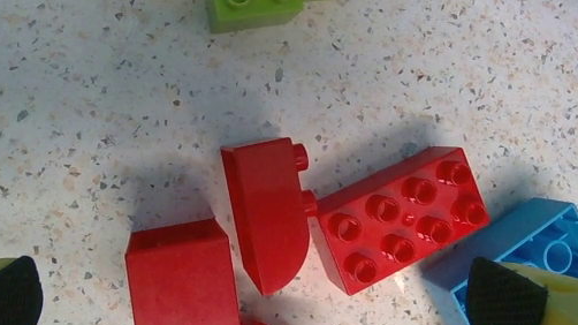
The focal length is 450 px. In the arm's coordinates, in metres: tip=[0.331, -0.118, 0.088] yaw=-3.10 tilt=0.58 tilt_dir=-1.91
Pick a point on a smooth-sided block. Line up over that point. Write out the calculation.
Smooth-sided block: at (181, 299)
Where the gripper would land: (218, 240)
Gap right in the image: about -0.012 m
Gap up in the image: about -0.017 m
Image right, in the arm's axes = (cos(yaw), sin(yaw)) = (cos(-3.10), sin(-3.10)) = (-0.999, -0.042)
Image up, in the arm's axes = (-sin(yaw), cos(yaw)) = (0.042, -0.999)
Move = gap right * image right + gap up * image up = -0.012 * (-0.999, -0.042) + (-0.017) * (0.042, -0.999) = (0.011, 0.017) m
Goal = tip + move = (0.331, -0.118) + (0.011, 0.017) = (0.342, -0.101) m
Length of the move = sqrt(0.011^2 + 0.017^2) = 0.02025 m
Already lined up (within 0.02 m)? 0.02025 >= 0.02, so no
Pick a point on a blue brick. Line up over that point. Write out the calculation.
Blue brick: at (524, 247)
Where the gripper would land: (218, 240)
Gap right in the image: about 0.124 m
Gap up in the image: about -0.011 m
Image right, in the arm's axes = (cos(yaw), sin(yaw)) = (cos(-3.10), sin(-3.10)) = (-0.999, -0.042)
Image up, in the arm's axes = (-sin(yaw), cos(yaw)) = (0.042, -0.999)
Move = gap right * image right + gap up * image up = 0.124 * (-0.999, -0.042) + (-0.011) * (0.042, -0.999) = (-0.124, 0.006) m
Goal = tip + move = (0.331, -0.118) + (-0.124, 0.006) = (0.207, -0.112) m
Length of the move = sqrt((-0.124)^2 + 0.006^2) = 0.124 m
Already lined up (within 0.02 m)? 0.124 >= 0.02, so no
